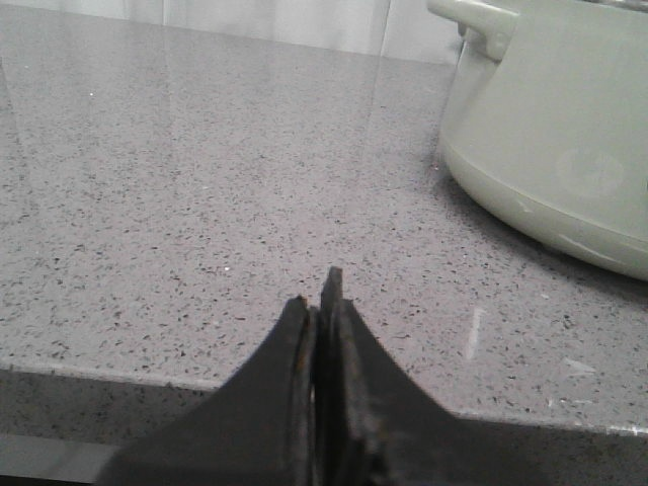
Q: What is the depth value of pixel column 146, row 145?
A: 35.1 centimetres
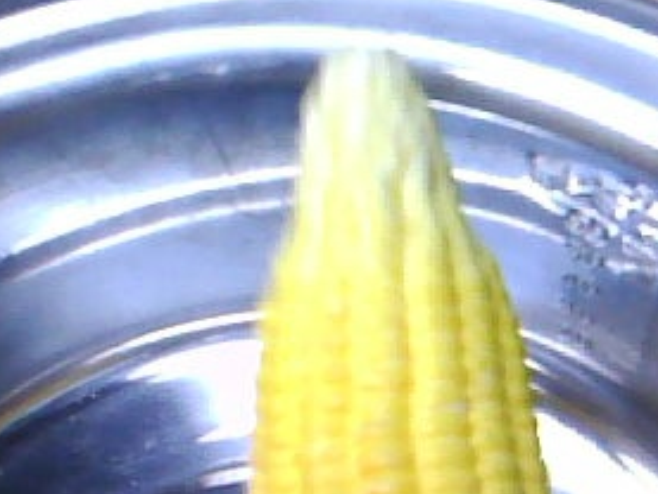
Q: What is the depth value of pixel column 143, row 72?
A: 18.4 centimetres
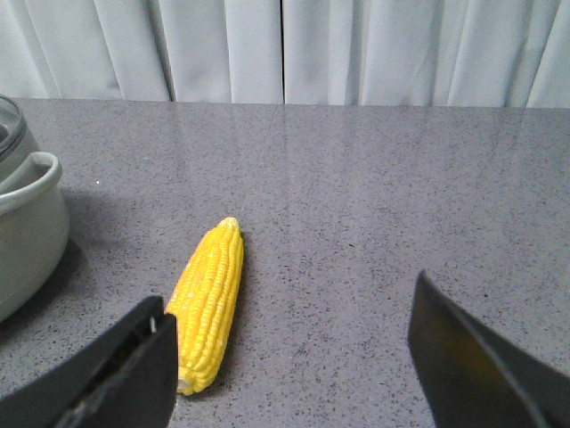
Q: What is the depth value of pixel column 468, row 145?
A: 60.2 centimetres
